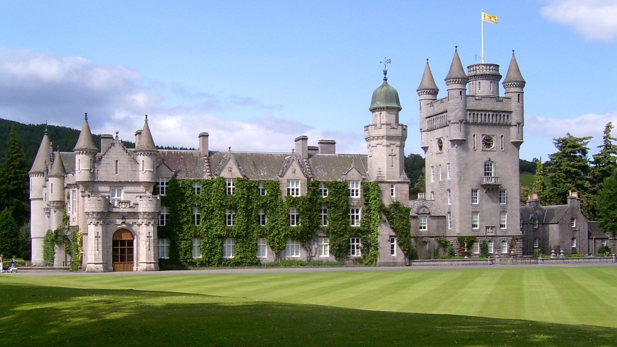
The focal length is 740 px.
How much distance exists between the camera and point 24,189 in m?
74.3

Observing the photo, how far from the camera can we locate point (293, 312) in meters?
20.7

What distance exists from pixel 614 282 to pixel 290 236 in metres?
26.6

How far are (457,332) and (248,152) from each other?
4339 cm

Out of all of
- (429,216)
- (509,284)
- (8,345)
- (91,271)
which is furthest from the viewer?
(429,216)

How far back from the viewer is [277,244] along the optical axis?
56.7 meters

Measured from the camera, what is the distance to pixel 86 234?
51312 millimetres

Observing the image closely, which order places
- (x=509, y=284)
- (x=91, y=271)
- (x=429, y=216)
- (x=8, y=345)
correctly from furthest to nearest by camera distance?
(x=429, y=216) > (x=91, y=271) > (x=509, y=284) > (x=8, y=345)

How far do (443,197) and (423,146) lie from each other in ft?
20.4

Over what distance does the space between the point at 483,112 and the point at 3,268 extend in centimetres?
4412

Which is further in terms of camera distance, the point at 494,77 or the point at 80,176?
the point at 494,77

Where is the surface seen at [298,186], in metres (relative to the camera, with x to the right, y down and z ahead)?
(-0.77, 0.98, 58.03)

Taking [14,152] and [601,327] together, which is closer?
[601,327]

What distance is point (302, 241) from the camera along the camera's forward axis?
189 ft

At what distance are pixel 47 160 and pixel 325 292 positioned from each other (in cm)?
3829

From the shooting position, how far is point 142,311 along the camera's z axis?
20.4m

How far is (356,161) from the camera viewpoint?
61.6m

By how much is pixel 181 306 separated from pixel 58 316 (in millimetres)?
3691

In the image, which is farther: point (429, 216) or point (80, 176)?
point (429, 216)

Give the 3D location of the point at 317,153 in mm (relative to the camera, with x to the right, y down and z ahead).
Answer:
(770, -1678, 62062)

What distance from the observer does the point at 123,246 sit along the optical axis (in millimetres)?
50781

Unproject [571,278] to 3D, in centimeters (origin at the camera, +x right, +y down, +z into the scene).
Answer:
(1361, 544, 3841)

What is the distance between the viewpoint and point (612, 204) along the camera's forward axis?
77.4 m
